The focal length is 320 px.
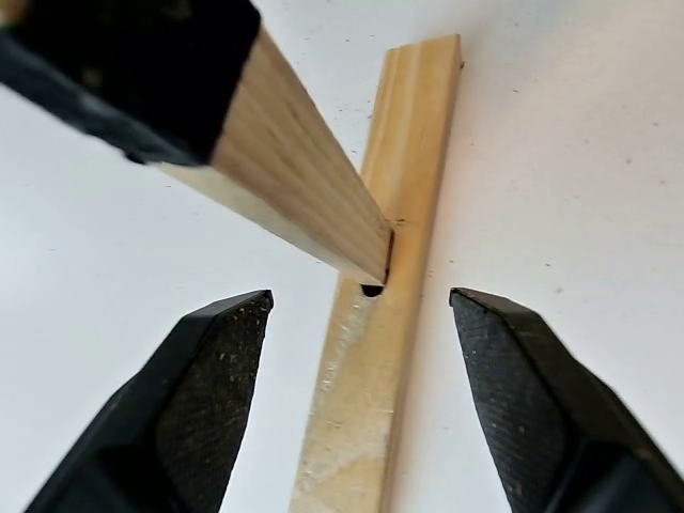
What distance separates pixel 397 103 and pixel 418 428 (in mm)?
166

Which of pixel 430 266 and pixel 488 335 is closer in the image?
pixel 488 335

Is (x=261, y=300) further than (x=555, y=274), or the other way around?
(x=555, y=274)

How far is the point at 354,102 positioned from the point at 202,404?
18.5cm

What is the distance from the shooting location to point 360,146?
18.4 cm

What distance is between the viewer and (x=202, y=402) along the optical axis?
6.2cm

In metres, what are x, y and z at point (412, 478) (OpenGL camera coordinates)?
(0.025, -0.084, -0.135)

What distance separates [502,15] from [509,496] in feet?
0.753

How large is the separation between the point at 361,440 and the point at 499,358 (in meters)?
0.095

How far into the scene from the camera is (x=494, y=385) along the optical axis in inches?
2.85

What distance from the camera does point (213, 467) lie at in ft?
0.214

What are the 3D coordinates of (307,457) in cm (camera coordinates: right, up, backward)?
(-2.0, -8.2, -14.6)

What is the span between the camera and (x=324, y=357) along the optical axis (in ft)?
0.507

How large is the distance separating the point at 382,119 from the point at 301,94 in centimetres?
12.1

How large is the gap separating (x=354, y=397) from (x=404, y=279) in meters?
0.059

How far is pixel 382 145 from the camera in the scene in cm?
17.6

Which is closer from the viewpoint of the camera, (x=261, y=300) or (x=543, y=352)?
(x=543, y=352)

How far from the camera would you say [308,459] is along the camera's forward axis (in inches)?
5.74

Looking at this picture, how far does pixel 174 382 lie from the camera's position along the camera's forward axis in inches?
2.23

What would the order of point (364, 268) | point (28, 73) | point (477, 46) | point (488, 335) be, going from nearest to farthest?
point (28, 73), point (488, 335), point (364, 268), point (477, 46)

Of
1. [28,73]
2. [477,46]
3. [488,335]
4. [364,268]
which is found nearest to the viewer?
[28,73]

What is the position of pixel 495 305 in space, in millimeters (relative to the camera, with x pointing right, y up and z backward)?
(35, -7, -79)

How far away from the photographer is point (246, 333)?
0.082 m
